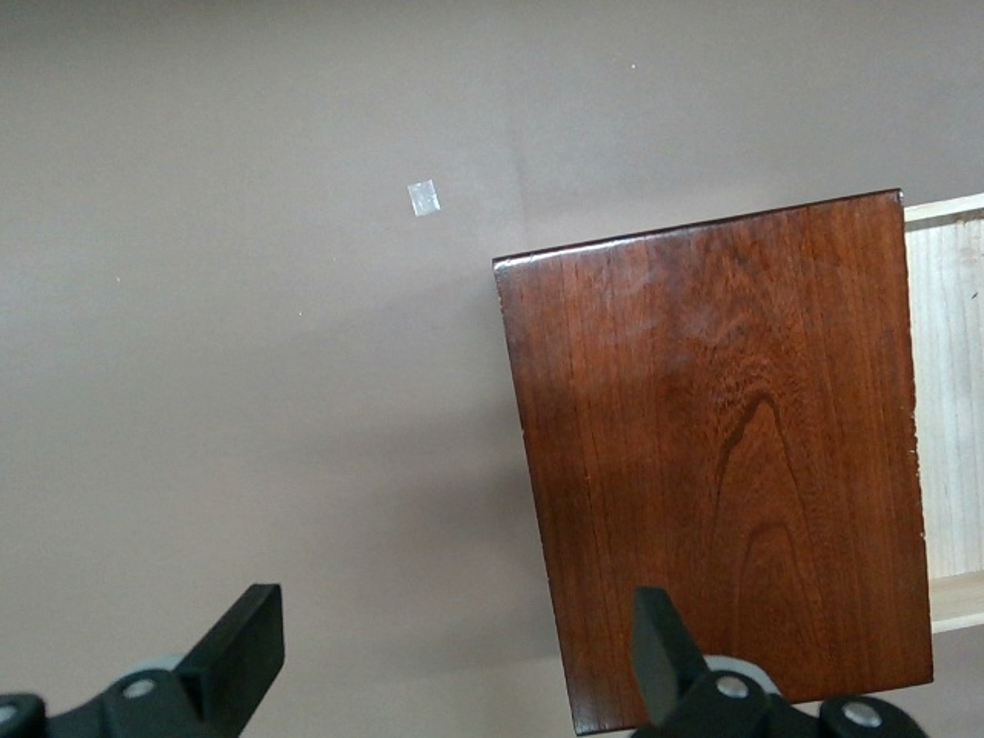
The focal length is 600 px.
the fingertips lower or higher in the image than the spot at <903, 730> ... higher
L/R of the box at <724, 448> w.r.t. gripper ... right
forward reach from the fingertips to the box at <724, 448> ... 22.7 centimeters
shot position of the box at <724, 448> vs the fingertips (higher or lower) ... higher
